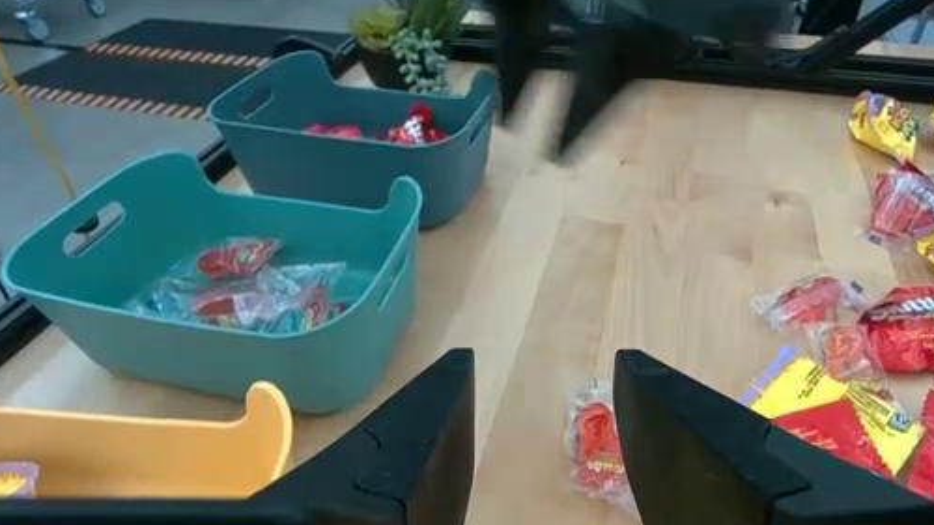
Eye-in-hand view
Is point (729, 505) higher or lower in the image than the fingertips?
Lower.
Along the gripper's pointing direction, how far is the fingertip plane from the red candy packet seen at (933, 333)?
221 mm.
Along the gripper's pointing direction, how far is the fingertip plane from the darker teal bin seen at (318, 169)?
337 mm.
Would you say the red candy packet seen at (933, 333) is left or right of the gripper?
Right.
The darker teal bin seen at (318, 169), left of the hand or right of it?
Left.
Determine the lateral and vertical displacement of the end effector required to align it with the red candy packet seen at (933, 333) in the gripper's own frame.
Right: 242 mm and down: 98 mm.
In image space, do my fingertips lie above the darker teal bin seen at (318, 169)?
No.
